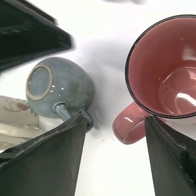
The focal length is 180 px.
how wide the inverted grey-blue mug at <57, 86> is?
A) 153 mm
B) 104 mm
B) 104 mm
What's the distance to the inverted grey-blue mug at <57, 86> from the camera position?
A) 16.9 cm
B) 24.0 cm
B) 24.0 cm
